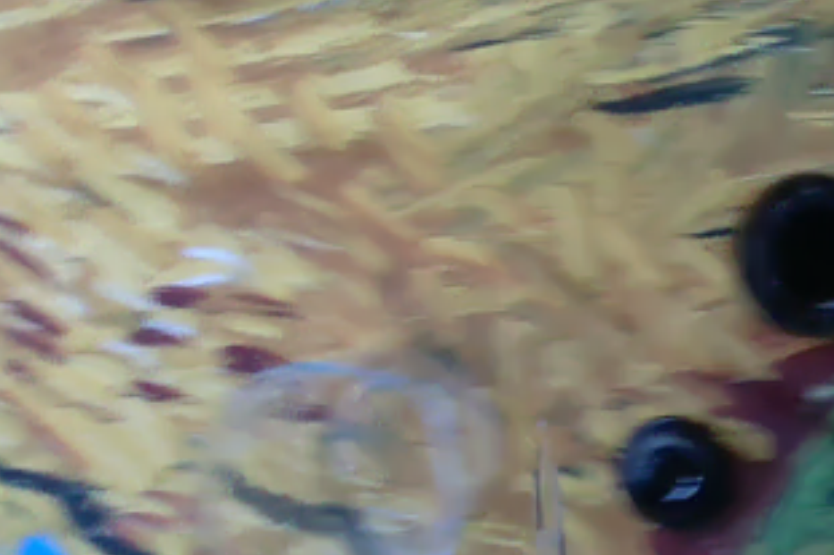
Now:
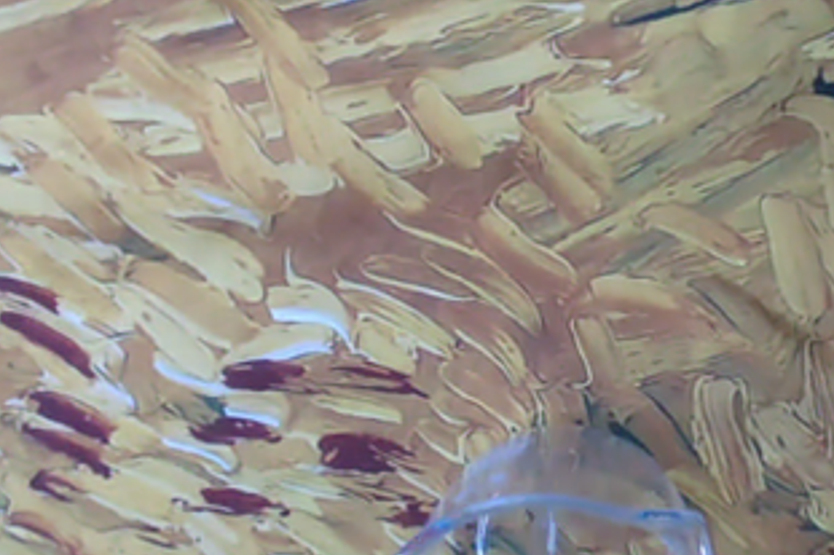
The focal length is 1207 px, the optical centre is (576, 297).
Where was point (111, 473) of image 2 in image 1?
[64, 364]
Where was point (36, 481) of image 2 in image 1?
[8, 367]
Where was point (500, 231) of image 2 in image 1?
[359, 199]
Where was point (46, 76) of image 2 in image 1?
[29, 65]
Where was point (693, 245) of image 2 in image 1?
[501, 217]
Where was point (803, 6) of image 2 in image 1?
[584, 45]
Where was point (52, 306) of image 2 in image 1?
[26, 236]
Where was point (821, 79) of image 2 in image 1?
[596, 99]
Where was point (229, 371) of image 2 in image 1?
[153, 292]
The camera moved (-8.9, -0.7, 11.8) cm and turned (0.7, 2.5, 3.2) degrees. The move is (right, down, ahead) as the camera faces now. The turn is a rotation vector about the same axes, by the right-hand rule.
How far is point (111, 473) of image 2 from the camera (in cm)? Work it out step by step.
In image 1: (64, 364)
Lens distortion: small
Without the rotation = (64, 364) rotated by (-0.7, -2.5, -3.2) degrees = (5, 411)
Shift in x = 5 - 111 = -106 px
Pixels from centre = 5 - 576 = -571 px
Depth = (focal length * move right - pixels from centre * move ahead) / shift = (1207 * (-8.9) - (-571) * 11.8) / (-106) = (-10742.3 - (-6737.8)) / (-106) = -4004.5 / (-106) = 37.8 cm
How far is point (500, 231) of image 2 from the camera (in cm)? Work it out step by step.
In image 1: (359, 199)
Lens distortion: small
Without the rotation = (359, 199) rotated by (-0.7, -2.5, -3.2) degrees = (300, 227)
Shift in x = 300 - 500 = -200 px
Pixels from centre = 300 - 576 = -276 px
Depth = (focal length * move right - pixels from centre * move ahead) / shift = (1207 * (-8.9) - (-276) * 11.8) / (-200) = (-10742.3 - (-3256.8)) / (-200) = -7485.5 / (-200) = 37.4 cm
